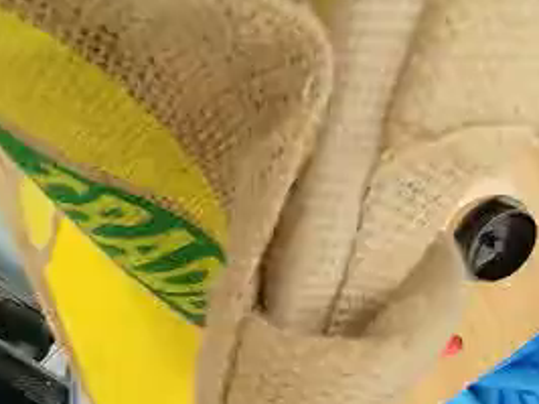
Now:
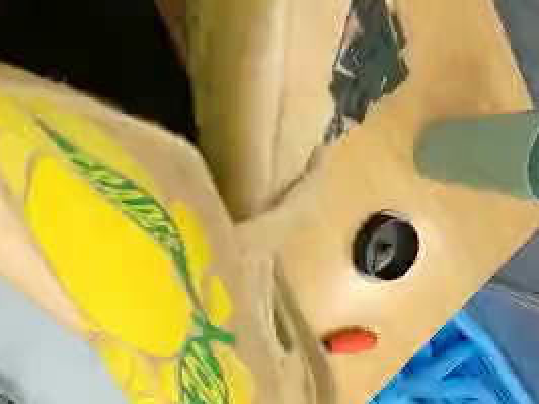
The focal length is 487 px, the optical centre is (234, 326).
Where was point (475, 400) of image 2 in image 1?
[532, 394]
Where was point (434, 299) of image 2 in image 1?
[537, 303]
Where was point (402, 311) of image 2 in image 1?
[497, 314]
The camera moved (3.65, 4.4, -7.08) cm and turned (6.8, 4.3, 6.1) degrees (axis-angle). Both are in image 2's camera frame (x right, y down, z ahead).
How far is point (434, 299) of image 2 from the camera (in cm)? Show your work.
In image 1: (537, 303)
Lens distortion: small
Corrected for the turn = (537, 303) rotated by (-6.8, -4.3, -6.1) degrees = (487, 332)
Shift in x = 487 - 434 = 53 px
Pixels from centre = 487 - 234 = 253 px
Depth = (focal length * move right - pixels from centre * move ahead) / shift = (487 * 3.65 - 253 * (-7.08)) / 53 = (1777.55 - (-1791.24)) / 53 = 3568.79 / 53 = 67.3 cm
